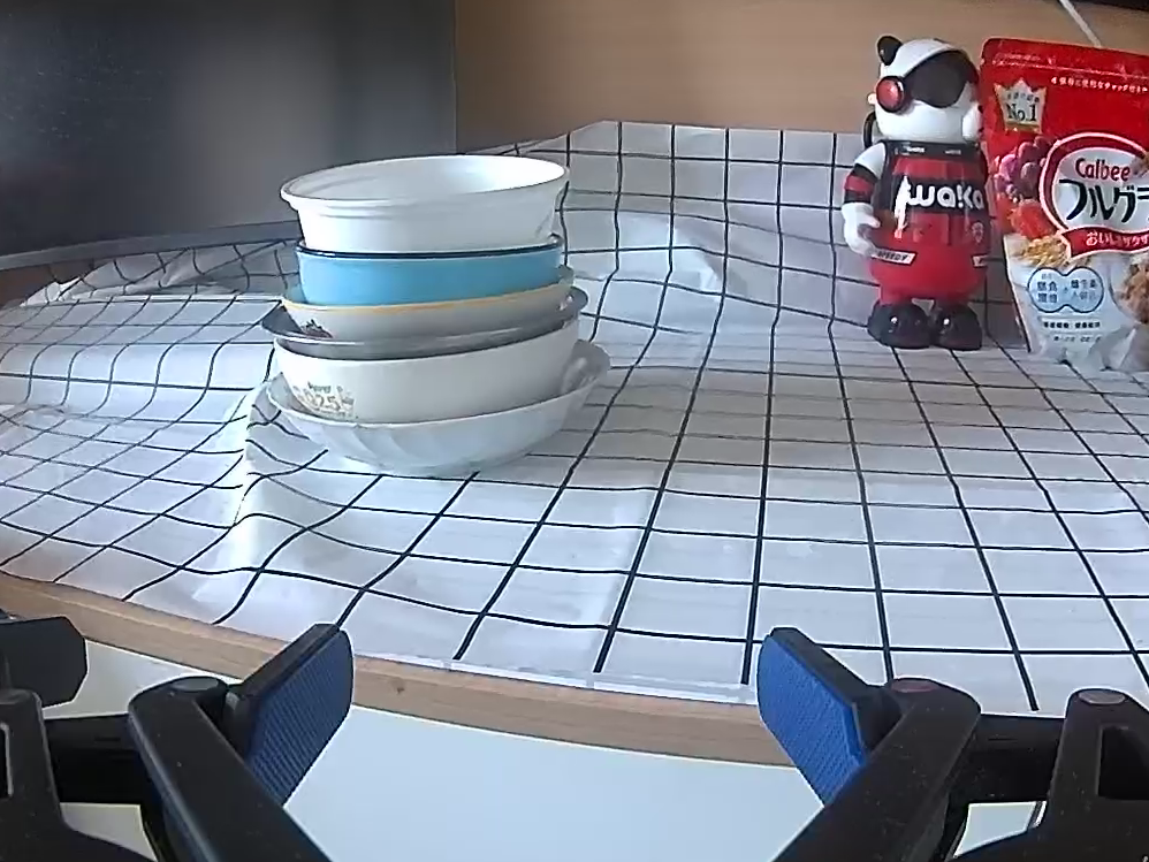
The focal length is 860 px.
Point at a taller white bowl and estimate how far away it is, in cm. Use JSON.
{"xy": [420, 204], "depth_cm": 38.2}
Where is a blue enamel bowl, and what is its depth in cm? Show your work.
Location: (330, 276)
Edges: (299, 278), (560, 267)
Apparent size = √((560 − 299)² + (278 − 267)²) = 261 px
Actual size ≈ 13.3 cm
Depth = focal length × actual size / apparent size = 860 × 13.3 / 261 = 43.8 cm
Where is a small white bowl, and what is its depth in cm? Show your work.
Location: (388, 391)
Edges: (291, 388), (566, 364)
Apparent size = √((566 − 291)² + (388 − 364)²) = 276 px
Actual size ≈ 13.9 cm
Depth = focal length × actual size / apparent size = 860 × 13.9 / 276 = 43.3 cm
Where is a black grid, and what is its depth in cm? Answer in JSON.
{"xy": [1021, 532], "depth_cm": 35.0}
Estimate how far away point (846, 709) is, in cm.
9.6
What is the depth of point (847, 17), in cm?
66.5
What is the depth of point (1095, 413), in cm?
48.2
